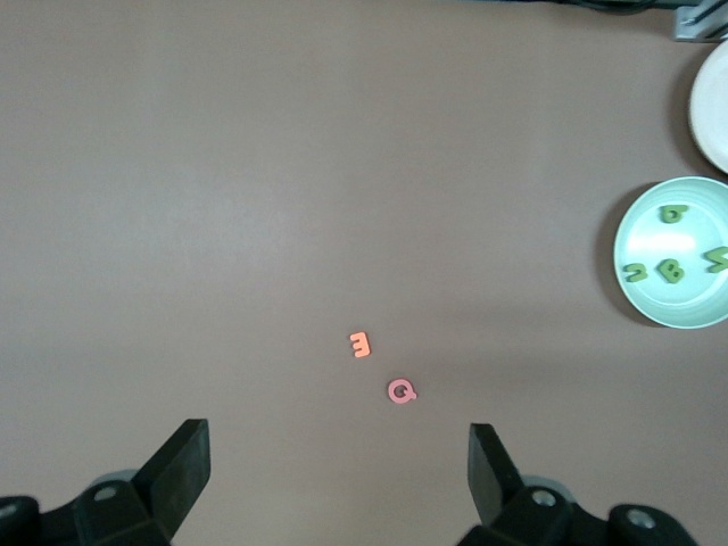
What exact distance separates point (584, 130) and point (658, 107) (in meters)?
0.105

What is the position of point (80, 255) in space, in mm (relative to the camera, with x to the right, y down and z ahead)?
(-386, -30, 587)

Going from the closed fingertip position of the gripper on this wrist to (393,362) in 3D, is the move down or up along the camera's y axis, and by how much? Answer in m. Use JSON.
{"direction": "down", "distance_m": 0.052}

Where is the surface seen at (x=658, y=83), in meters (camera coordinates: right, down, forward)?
(0.391, -0.262, 0.589)

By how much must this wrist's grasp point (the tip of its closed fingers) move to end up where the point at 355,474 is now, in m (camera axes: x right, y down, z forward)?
(-0.006, 0.209, 0.440)

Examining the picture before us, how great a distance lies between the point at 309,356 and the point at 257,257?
0.151 metres

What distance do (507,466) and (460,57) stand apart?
1.918 feet

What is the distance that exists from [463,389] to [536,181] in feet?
0.979

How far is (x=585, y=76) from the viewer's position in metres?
0.587

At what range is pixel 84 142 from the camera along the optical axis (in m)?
0.581

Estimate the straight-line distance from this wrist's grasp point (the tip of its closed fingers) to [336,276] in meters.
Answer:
0.435

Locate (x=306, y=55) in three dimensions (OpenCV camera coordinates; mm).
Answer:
(-81, -295, 581)

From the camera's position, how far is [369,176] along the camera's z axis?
58.8 cm

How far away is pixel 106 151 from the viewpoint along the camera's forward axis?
1.910 feet

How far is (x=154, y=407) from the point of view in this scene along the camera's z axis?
23.47 inches

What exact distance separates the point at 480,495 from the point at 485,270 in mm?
485

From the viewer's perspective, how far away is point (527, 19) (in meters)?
0.583

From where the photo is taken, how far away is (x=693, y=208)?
0.590 m

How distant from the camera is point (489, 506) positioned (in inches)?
4.82

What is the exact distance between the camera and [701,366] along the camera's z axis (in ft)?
1.983

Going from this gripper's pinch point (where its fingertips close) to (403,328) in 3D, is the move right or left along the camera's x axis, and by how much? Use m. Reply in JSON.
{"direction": "right", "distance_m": 0.058}

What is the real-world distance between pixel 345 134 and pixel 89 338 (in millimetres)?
441
